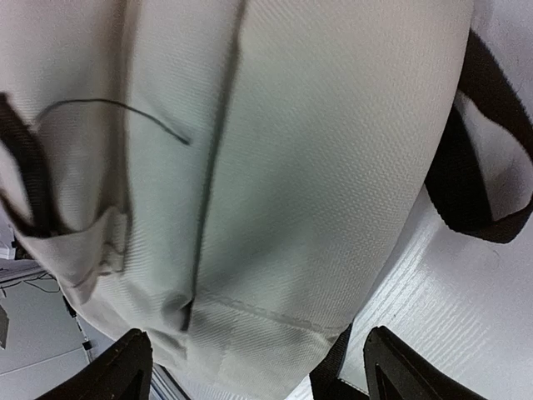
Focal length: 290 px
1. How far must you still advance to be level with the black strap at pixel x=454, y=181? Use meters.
Estimated 0.032 meters.
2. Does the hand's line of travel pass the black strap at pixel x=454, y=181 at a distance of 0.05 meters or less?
No.
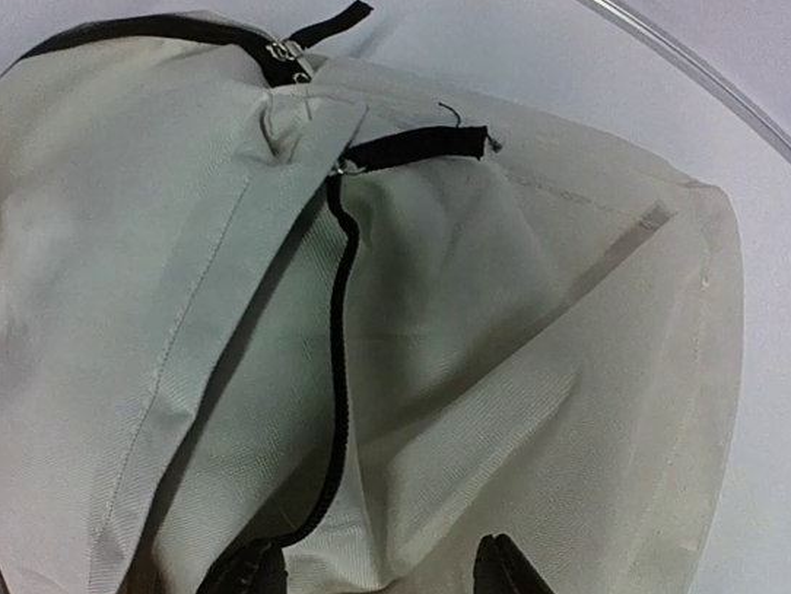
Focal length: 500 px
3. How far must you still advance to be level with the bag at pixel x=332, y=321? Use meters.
Estimated 0.062 meters.
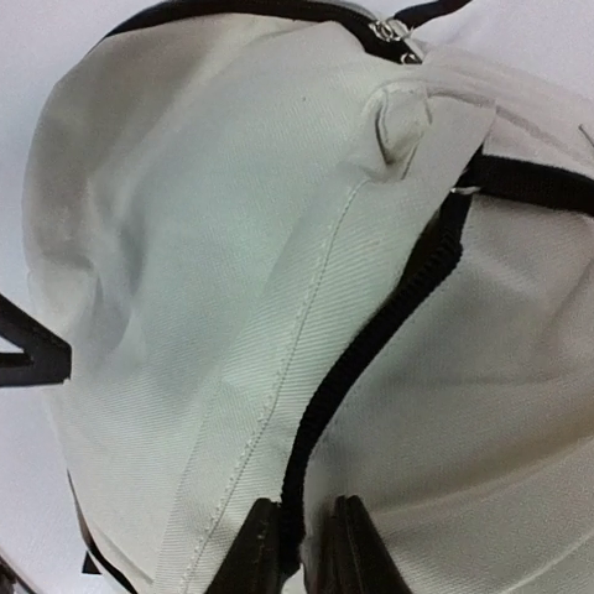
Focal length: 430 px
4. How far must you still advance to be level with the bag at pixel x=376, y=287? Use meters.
Estimated 0.028 meters.
